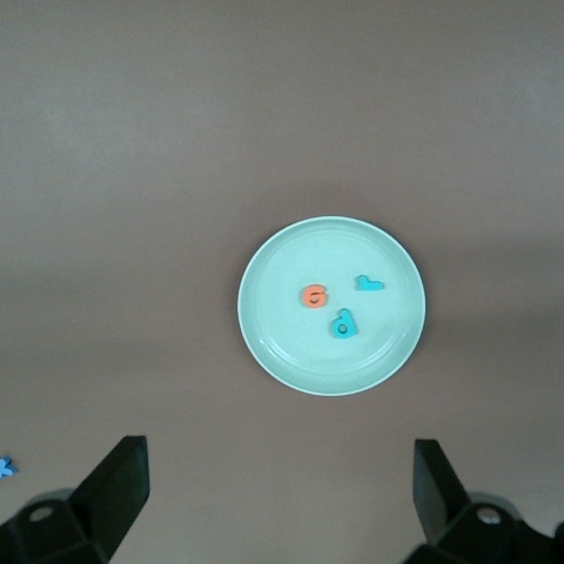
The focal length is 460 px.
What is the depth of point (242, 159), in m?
0.47
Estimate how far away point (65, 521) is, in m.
0.10
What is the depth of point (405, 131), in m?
0.46
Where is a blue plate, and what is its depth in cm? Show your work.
Location: (331, 300)
Endpoints: (237, 306), (424, 306)
Span in the image = 424 - 237 = 187 px
Real span ≈ 19.8 cm
Distance = focal length * real span / span in the image = 460 * 19.8 / 187 = 48.7 cm
